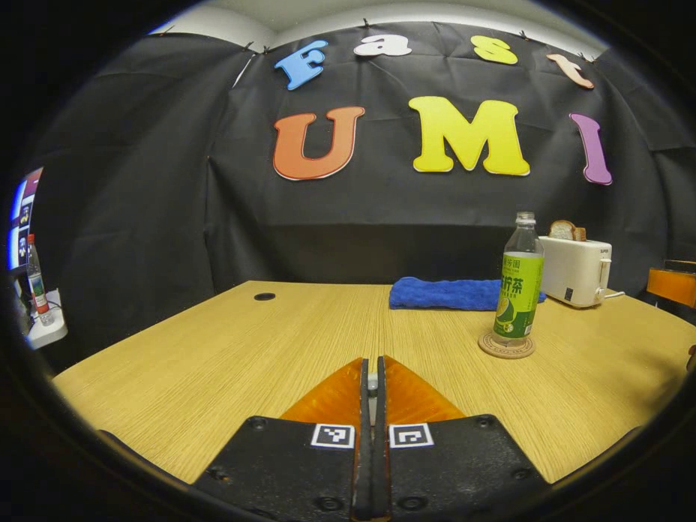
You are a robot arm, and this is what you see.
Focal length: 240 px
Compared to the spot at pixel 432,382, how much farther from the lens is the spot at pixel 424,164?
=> 37.6 centimeters
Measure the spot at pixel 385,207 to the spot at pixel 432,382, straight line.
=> 53.1 centimeters
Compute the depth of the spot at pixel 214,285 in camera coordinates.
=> 84.2 centimeters
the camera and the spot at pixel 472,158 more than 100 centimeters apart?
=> nope
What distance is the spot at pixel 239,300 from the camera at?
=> 56.2 centimeters
